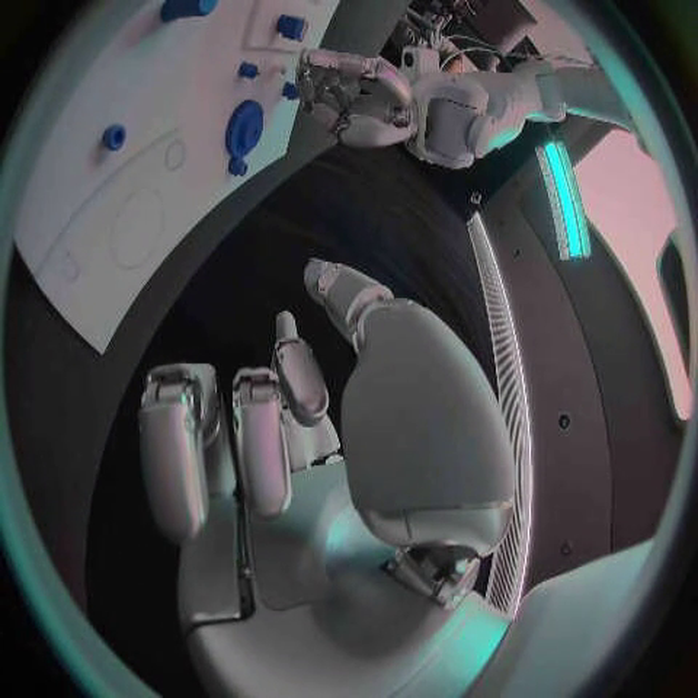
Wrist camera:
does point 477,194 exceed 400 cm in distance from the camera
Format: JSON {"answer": false}
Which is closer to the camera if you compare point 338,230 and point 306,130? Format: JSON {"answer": "point 306,130"}
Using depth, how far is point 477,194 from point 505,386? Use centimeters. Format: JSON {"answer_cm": 253.9}
